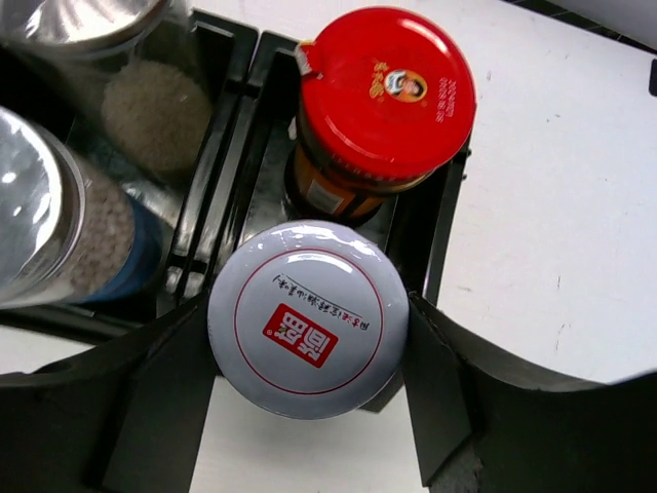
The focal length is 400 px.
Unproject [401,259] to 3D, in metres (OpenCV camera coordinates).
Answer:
(0.043, 0.004, 0.239)

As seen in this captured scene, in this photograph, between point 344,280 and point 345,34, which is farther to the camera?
point 345,34

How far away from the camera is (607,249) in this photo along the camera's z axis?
0.307 meters

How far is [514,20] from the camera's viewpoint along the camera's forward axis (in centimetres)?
31.7

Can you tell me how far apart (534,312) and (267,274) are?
0.245m

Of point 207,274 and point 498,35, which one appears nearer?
point 207,274

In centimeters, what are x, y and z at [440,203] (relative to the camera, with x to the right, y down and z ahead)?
(5.7, -2.5, 20.5)

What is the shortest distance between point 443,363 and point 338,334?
3.6 centimetres

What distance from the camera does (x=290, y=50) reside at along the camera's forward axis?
20.0cm

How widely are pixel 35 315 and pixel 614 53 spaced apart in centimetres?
45.0

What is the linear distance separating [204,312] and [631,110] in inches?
14.78

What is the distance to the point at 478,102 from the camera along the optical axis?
30.4cm

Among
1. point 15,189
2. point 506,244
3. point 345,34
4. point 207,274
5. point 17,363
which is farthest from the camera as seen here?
point 506,244

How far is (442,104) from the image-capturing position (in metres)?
0.138

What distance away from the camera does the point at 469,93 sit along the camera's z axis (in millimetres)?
141

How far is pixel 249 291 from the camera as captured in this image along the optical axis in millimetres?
116

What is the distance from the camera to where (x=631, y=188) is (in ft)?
1.038
